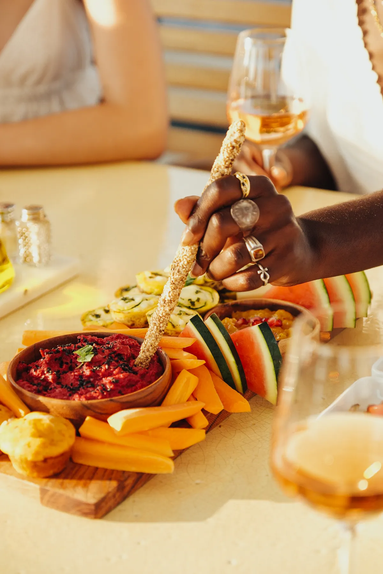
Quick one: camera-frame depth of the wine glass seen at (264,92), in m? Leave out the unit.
1.041
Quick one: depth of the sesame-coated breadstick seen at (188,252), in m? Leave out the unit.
0.733
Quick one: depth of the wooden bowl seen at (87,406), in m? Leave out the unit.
0.685
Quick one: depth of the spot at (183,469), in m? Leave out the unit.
0.694
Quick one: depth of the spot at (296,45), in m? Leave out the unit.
1.366
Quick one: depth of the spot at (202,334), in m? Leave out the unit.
0.778
